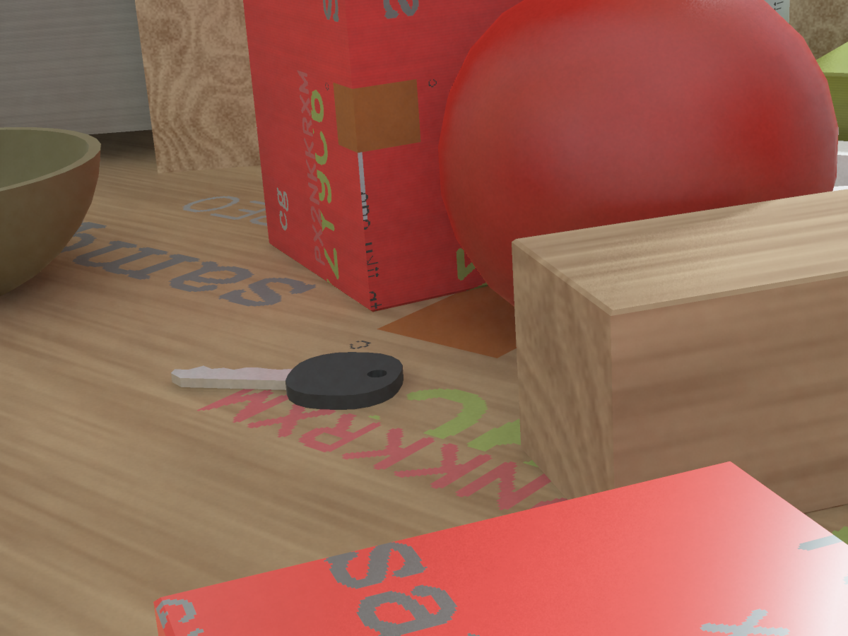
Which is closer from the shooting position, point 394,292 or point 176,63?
point 394,292

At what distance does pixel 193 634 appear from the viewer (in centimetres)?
14.5

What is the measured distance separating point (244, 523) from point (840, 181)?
0.647 feet

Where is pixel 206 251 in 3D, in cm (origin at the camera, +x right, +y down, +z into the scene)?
(-5.9, -1.8, 37.3)

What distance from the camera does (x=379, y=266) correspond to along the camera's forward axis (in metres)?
0.32

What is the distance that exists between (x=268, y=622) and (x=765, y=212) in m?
0.13

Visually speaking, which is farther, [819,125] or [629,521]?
[819,125]

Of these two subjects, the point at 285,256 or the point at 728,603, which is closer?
the point at 728,603

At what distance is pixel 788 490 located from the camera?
0.697ft

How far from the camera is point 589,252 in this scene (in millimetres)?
220

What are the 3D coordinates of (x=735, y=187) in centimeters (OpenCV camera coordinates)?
(5.6, -2.3, 24.9)

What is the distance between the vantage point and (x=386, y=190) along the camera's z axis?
1.017ft

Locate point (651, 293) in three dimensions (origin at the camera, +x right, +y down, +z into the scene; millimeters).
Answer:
(33, -4, 200)

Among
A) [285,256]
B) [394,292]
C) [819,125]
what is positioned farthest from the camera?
[285,256]

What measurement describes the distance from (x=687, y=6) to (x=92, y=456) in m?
0.14

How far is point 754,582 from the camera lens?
0.483ft

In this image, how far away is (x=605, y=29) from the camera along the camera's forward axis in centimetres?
25.3

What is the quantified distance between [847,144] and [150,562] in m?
0.23

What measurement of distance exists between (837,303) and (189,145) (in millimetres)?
297

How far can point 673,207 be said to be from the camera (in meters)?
0.25

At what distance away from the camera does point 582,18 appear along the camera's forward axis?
257mm

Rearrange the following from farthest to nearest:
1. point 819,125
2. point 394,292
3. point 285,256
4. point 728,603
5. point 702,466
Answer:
point 285,256
point 394,292
point 819,125
point 702,466
point 728,603

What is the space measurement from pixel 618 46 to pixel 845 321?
72 mm
